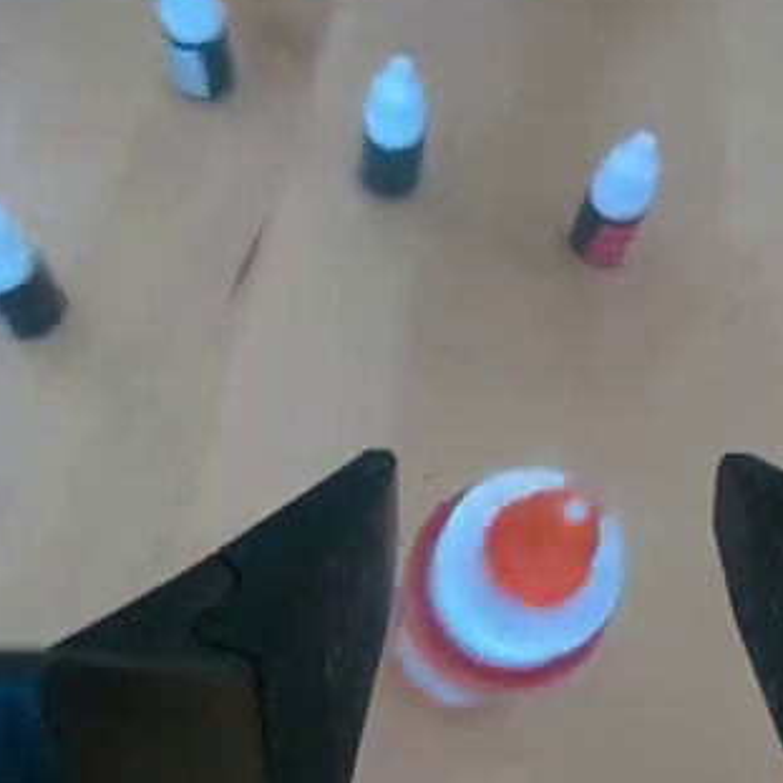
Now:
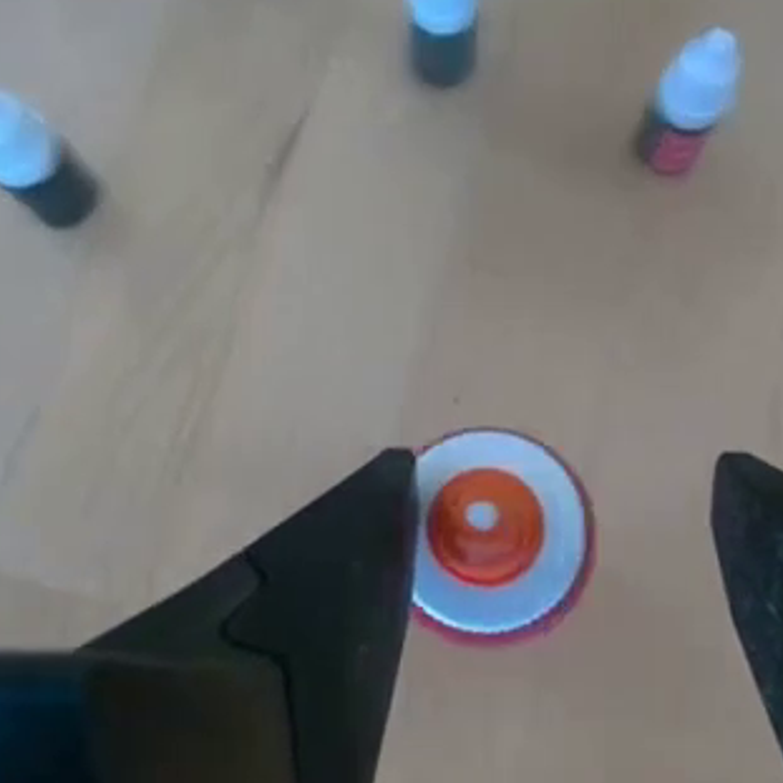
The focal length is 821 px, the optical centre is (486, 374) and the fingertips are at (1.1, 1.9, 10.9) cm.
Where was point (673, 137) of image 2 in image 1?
[607, 229]
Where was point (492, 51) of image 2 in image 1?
[435, 165]
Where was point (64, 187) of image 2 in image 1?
[34, 296]
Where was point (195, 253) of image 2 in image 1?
[162, 354]
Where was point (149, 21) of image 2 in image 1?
[113, 150]
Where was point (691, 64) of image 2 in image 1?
[618, 164]
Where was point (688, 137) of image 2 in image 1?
[620, 228]
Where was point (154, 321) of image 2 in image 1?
[124, 415]
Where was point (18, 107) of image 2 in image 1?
[3, 215]
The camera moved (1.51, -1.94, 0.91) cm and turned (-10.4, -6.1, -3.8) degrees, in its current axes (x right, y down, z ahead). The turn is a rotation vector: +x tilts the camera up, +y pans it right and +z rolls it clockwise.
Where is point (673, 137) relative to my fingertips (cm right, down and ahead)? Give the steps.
Match in image 1: (607, 229)
Lens distortion: small
Corrected for the turn = (607, 229) rotated by (10.4, 6.1, 3.8) degrees = (722, 75)
Parallax in y = 75 − 137 = -62 px
Pixels from centre = 75 − 374 = -299 px
Depth = (focal length × move down − pixels from centre × move ahead) ÷ parallax = (821 × (-1.94) − (-299) × 0.91) ÷ (-62) = (-1592.74 − (-272.09)) ÷ (-62) = -1320.65 ÷ (-62) = 21.3 cm
Right of the camera = (x − centre x) × depth ÷ focal length = (673 − 486) × 21.3 ÷ 821 = 4.9 cm
Down from the camera = (y − centre y) × depth ÷ focal length = (137 − 374) × 21.3 ÷ 821 = -6.1 cm
From the fingertips = (right, down, depth) − fingertips = (4.9, -6.1, 21.3) − (1.1, 1.9, 10.9) = (3.8, -8.0, 10.4) cm
Is that point where the fingertips would close? no
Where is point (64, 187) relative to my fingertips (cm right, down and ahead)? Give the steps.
Match in image 1: (34, 296)
Lens distortion: small
Corrected for the turn = (34, 296) rotated by (10.4, 6.1, 3.8) degrees = (139, 122)
Parallax in x = 139 − 64 = 75 px
Pixels from centre = 139 − 486 = -347 px
Depth = (focal length × move right − pixels from centre × move ahead) ÷ parallax = (821 × 1.51 − (-347) × 0.91) ÷ 75 = (1239.71 − (-315.77)) ÷ 75 = 1555.48 ÷ 75 = 20.7 cm
Right of the camera = (x − centre x) × depth ÷ focal length = (64 − 486) × 20.7 ÷ 821 = -10.6 cm
Down from the camera = (y − centre y) × depth ÷ focal length = (187 − 374) × 20.7 ÷ 821 = -4.7 cm
From the fingertips = (right, down, depth) − fingertips = (-10.6, -4.7, 20.7) − (1.1, 1.9, 10.9) = (-11.7, -6.6, 9.8) cm
Is that point where the fingertips would close? no
